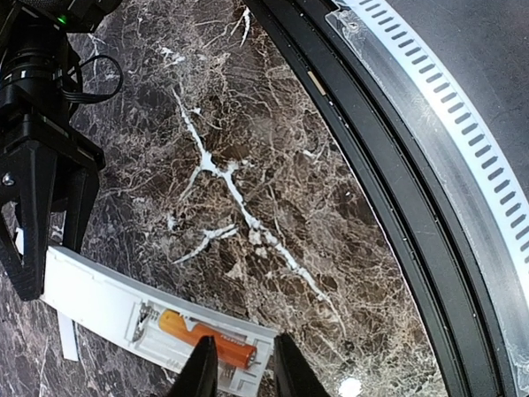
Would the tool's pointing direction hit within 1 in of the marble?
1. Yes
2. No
2
